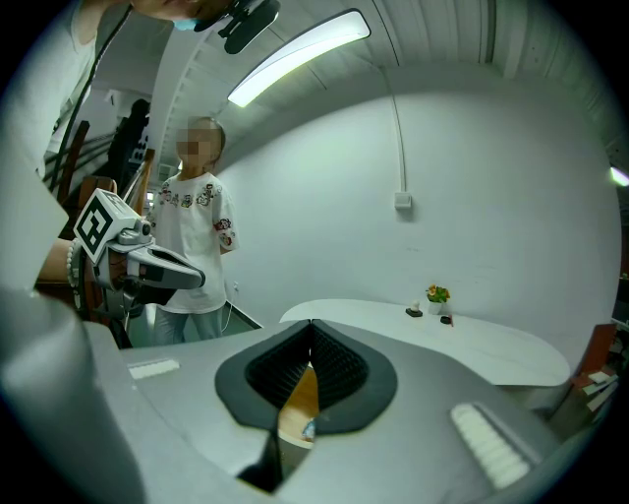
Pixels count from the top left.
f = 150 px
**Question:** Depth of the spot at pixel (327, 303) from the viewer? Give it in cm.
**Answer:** 73.3 cm

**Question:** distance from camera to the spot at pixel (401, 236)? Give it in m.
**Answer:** 0.721 m

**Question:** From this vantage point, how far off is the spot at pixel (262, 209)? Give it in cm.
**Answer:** 138.7 cm

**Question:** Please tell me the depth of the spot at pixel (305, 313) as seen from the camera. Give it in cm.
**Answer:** 61.6 cm

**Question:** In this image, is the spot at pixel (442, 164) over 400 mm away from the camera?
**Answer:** yes

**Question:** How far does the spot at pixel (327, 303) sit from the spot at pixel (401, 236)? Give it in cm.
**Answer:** 52.1 cm

